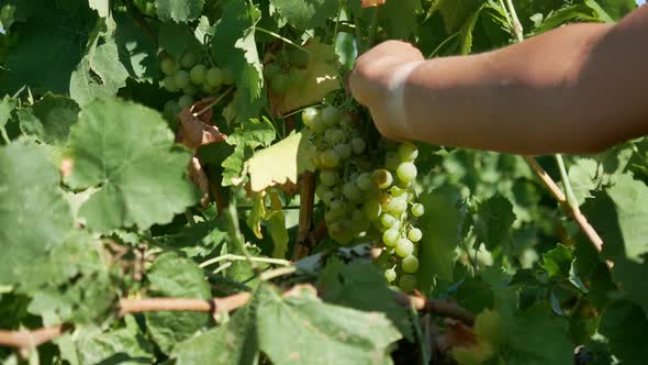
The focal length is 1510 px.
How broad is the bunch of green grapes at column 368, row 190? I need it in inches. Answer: 4.2
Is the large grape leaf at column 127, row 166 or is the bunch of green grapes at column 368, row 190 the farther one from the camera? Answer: bunch of green grapes
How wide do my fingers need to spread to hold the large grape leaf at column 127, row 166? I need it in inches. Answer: 4.3
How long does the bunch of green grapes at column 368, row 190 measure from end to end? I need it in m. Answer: 0.206
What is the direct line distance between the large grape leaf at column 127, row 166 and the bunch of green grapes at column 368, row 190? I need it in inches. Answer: 15.6
